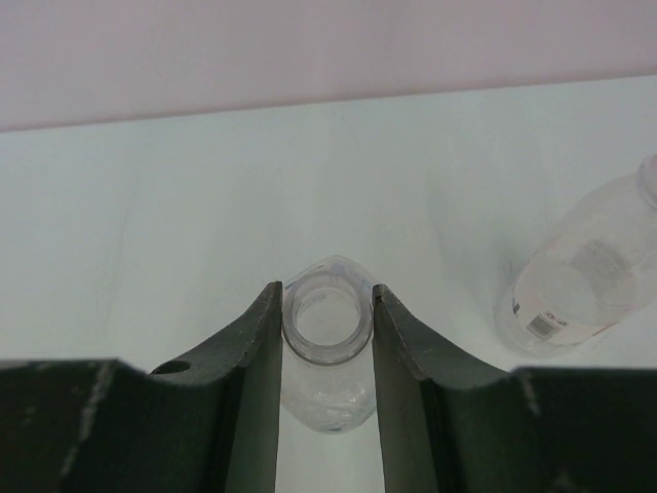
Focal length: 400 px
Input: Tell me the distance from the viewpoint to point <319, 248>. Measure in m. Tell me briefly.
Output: Its depth is about 0.396 meters.
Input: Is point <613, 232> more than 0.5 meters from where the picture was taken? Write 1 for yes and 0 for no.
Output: 0
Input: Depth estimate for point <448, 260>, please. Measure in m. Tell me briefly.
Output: Estimated at 0.377 meters.
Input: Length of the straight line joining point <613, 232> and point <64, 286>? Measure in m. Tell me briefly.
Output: Roughly 0.464 meters.
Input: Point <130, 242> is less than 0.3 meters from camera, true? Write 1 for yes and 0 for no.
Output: 0
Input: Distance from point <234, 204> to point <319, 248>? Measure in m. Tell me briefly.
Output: approx 0.108 meters
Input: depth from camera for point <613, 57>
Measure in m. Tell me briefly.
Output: Around 0.444 meters.
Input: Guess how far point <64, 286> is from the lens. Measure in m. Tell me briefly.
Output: Its depth is about 0.404 meters.
